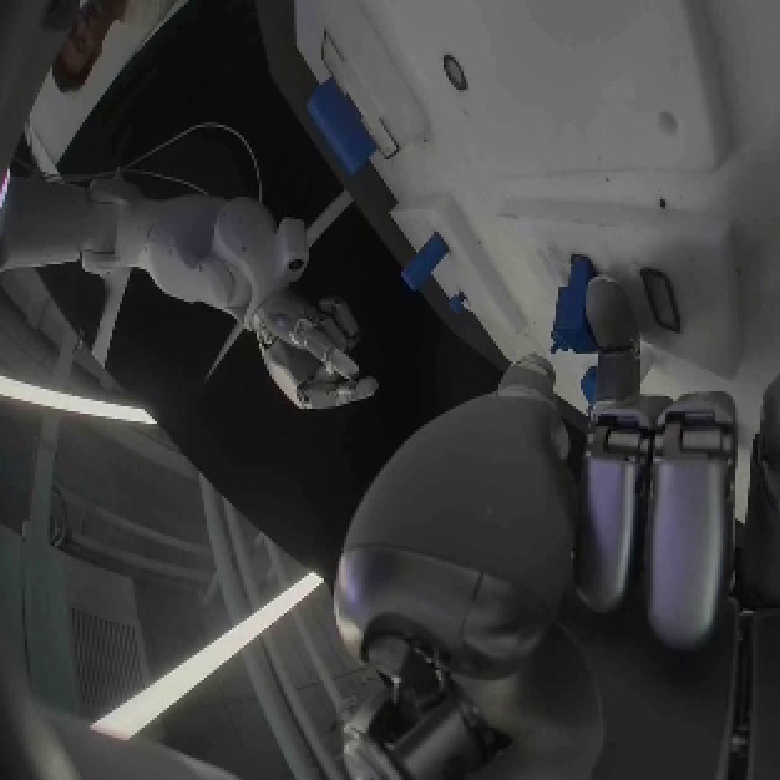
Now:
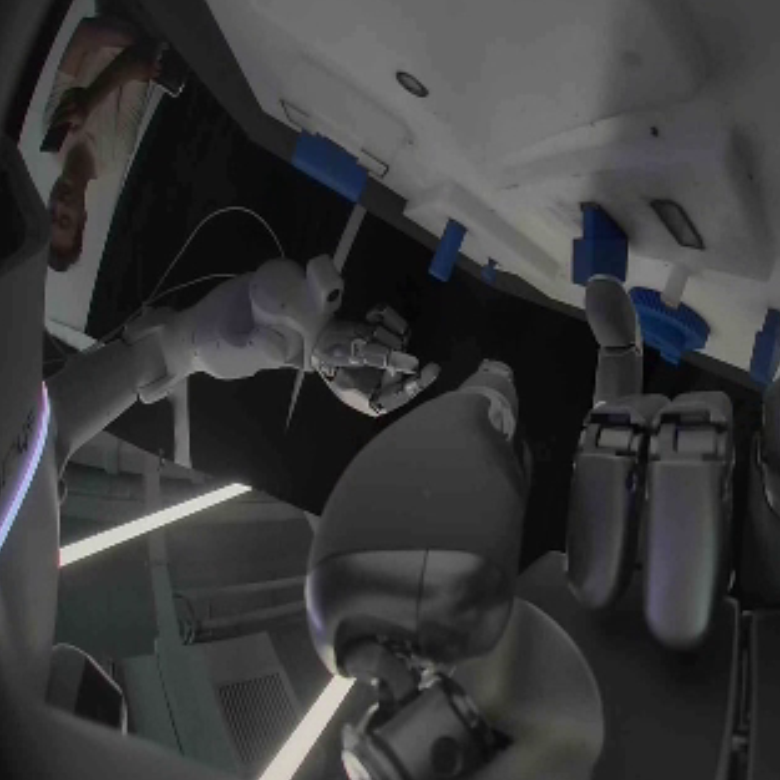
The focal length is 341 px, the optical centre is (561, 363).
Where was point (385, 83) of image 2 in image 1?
[427, 64]
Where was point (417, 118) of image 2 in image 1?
[442, 114]
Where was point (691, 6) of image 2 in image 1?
[729, 95]
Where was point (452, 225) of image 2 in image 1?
[435, 240]
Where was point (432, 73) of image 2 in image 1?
[480, 69]
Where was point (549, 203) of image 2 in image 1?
[541, 245]
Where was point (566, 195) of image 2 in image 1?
[561, 241]
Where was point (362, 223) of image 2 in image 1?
[345, 210]
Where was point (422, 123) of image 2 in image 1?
[445, 121]
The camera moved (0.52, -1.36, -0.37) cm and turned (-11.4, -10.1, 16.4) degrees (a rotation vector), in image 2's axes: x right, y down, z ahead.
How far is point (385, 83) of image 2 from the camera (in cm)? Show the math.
Same point in image 1: (427, 64)
Lens distortion: too large to triangulate
Depth by eye ≈ 10.2 cm
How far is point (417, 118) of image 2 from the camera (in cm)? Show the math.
Same point in image 1: (442, 114)
Lens distortion: too large to triangulate
Depth by eye ≈ 13.9 cm
